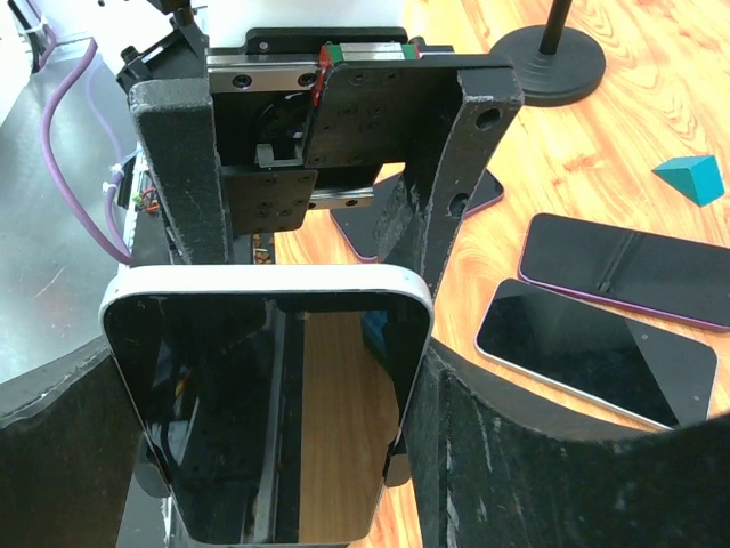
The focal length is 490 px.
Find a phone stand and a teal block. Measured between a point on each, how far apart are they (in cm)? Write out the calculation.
Phone stand: pixel (556, 56), depth ≈ 48.7 cm
Teal block: pixel (690, 171), depth ≈ 39.1 cm
Difference in the image plane ≈ 14.7 cm
Depth difference = 48.7 - 39.1 = 9.6 cm
Total distance = √(difference in the image plane² + depth difference²) = √(14.7² + 9.6²) = 17.6 cm
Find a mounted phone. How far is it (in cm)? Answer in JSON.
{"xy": [357, 219], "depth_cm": 44.0}
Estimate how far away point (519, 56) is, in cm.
49.7
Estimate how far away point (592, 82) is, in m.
0.47
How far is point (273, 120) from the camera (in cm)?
16.5
